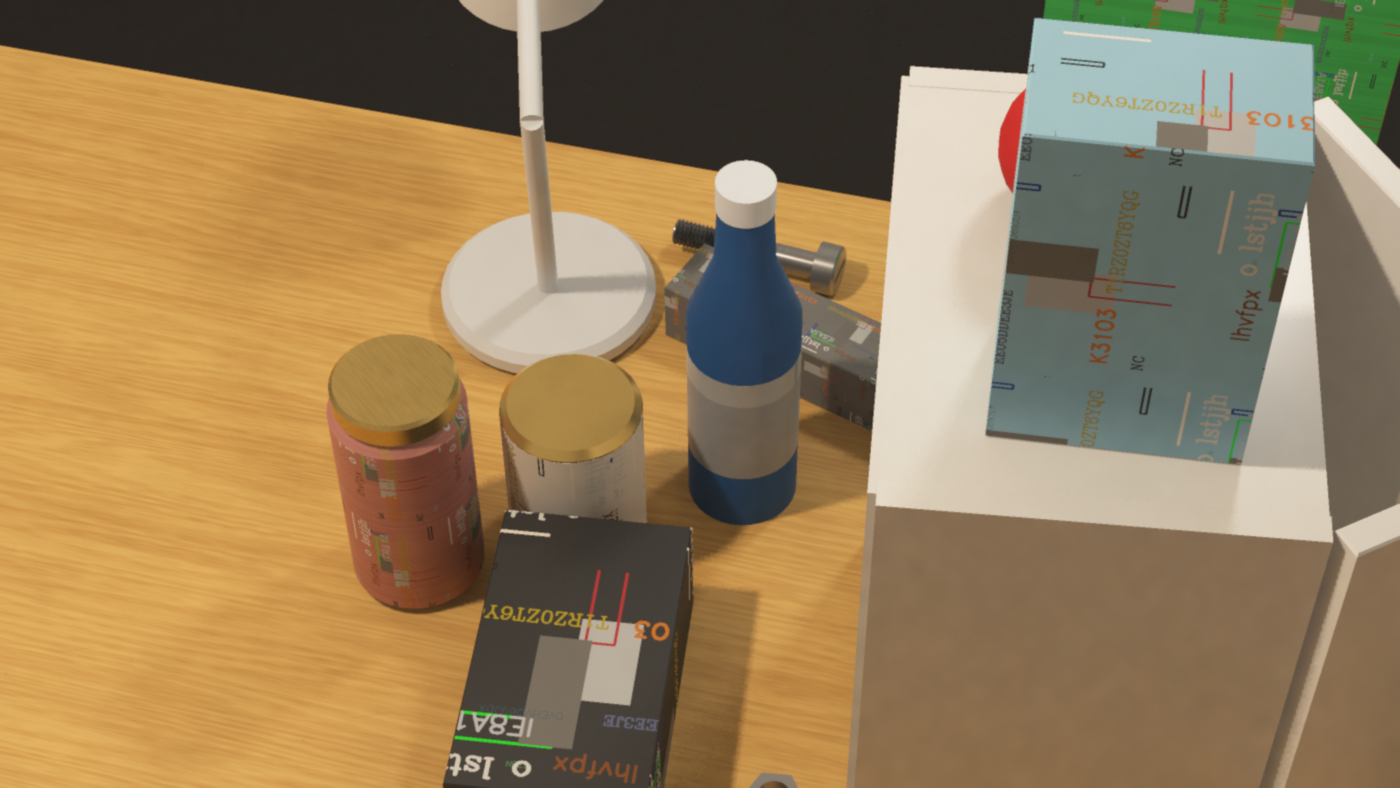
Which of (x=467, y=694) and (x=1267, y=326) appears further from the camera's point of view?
(x=467, y=694)

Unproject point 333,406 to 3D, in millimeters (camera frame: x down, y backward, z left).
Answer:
(6, -1227, 181)

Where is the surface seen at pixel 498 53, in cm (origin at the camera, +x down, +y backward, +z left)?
(-38.0, -277.8, 22.5)

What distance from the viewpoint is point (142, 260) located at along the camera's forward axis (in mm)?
1500

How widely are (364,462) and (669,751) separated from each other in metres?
0.213

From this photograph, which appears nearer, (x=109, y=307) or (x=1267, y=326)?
(x=1267, y=326)

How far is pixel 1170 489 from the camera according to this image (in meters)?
0.950

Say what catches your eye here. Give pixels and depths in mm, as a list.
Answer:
- bottle (743, 359): 1262 mm
- bolt (792, 258): 1468 mm

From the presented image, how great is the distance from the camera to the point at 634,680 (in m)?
1.215

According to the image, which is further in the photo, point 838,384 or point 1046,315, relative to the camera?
point 838,384

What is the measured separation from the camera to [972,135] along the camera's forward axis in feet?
3.546

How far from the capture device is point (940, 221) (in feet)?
3.431

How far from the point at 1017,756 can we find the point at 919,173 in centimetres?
25.2

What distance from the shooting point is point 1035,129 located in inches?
33.46

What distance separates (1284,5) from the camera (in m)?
1.274

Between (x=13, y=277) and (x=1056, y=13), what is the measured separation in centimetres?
63.9

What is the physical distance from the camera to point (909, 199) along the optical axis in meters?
1.055

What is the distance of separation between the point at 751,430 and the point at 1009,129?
32.8cm
